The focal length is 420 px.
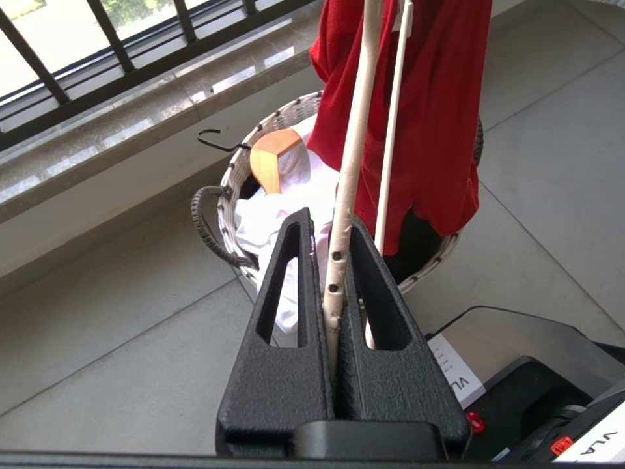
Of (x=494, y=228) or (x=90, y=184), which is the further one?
(x=494, y=228)

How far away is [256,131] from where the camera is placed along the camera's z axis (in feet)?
2.251

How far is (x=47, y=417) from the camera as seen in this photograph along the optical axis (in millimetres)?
830

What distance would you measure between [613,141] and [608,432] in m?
0.919

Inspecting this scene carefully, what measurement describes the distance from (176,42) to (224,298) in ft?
1.735

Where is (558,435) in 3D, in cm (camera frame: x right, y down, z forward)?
(23.8, 19.5, 42.4)

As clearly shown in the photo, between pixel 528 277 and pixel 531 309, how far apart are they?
0.071m

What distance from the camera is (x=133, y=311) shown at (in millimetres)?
919

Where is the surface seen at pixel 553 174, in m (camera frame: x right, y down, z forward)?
(0.561, -0.139, 1.029)

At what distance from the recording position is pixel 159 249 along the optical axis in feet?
3.202

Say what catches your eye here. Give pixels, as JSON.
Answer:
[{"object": "wooden hanger", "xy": [273, 159]}]

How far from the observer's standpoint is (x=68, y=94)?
744mm

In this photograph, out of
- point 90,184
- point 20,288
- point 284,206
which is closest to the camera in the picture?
point 284,206

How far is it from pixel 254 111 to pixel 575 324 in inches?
31.34

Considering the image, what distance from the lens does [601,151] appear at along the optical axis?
1.051 metres

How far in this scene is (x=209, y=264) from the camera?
0.963 m

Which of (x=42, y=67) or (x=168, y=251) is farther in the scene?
(x=168, y=251)

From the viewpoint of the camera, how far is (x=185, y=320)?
910mm
